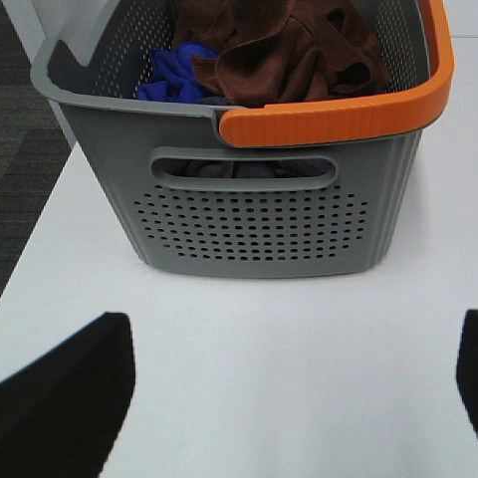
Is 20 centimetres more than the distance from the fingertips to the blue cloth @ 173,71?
nope
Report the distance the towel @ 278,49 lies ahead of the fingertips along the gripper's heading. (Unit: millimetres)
Approximately 332 millimetres.
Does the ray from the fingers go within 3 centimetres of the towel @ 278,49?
nope
